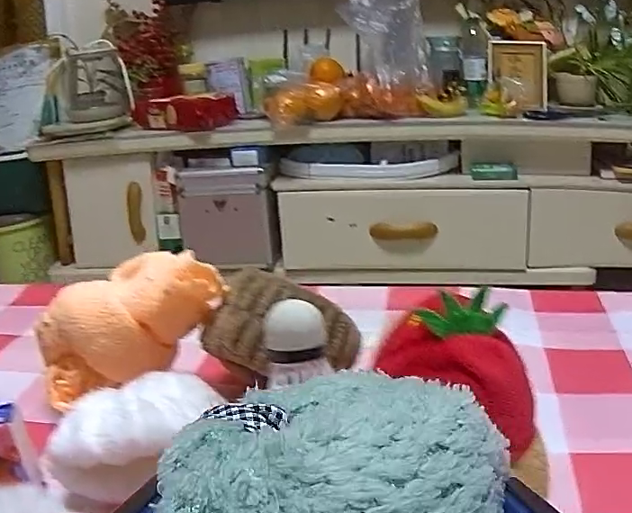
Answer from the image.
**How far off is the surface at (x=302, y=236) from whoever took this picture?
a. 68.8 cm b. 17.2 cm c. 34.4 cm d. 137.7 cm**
d. 137.7 cm

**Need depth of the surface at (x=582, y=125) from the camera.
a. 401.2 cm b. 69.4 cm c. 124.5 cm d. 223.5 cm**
c. 124.5 cm

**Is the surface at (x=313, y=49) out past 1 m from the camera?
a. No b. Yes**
b. Yes

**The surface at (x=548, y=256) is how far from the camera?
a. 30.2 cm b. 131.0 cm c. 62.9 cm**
b. 131.0 cm

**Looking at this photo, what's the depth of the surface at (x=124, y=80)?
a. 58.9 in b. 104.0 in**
a. 58.9 in

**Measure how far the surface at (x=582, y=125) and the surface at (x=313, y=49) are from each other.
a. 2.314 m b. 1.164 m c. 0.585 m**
c. 0.585 m

